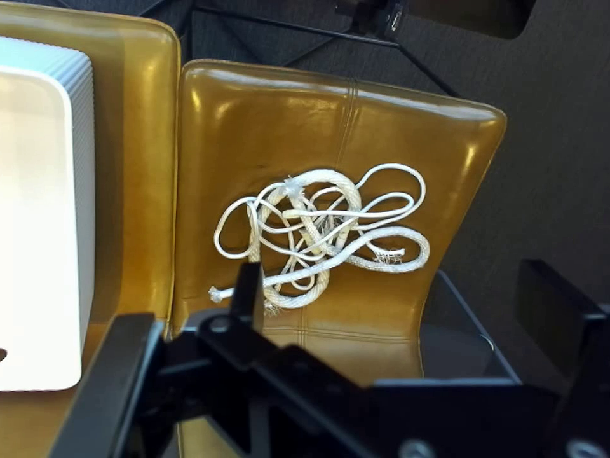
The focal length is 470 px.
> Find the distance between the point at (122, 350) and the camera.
Approx. 10.6 cm.
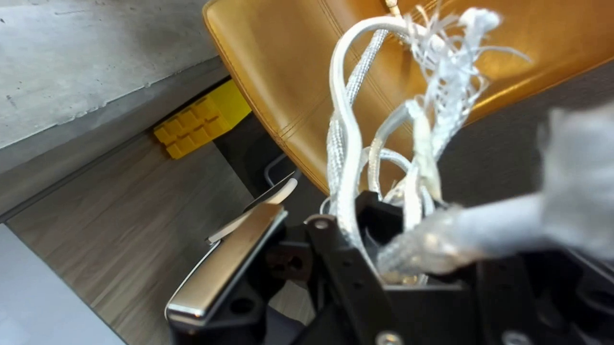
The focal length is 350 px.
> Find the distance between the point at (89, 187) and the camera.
Approx. 113.6 cm.
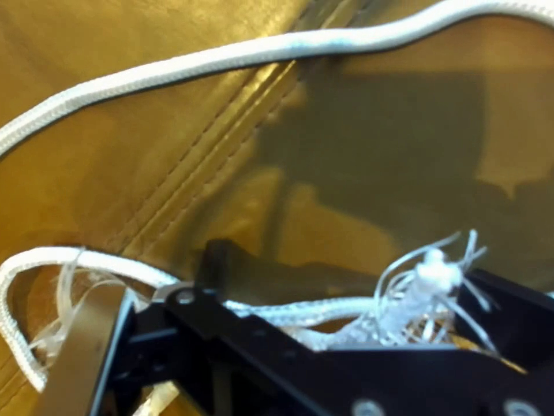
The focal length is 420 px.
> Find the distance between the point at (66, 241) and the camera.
Approx. 16.1 cm.
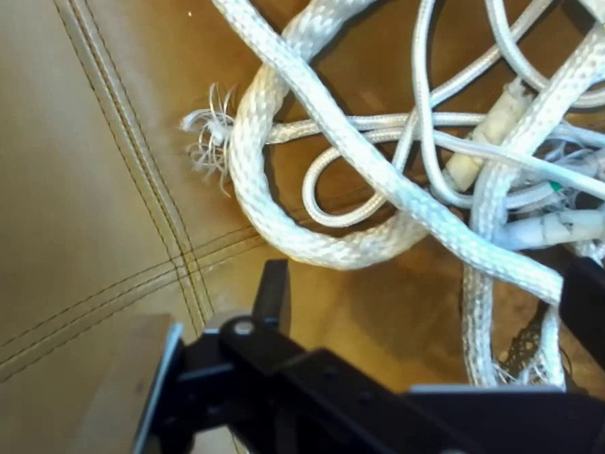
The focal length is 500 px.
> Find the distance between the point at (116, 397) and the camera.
Approx. 9.6 cm.
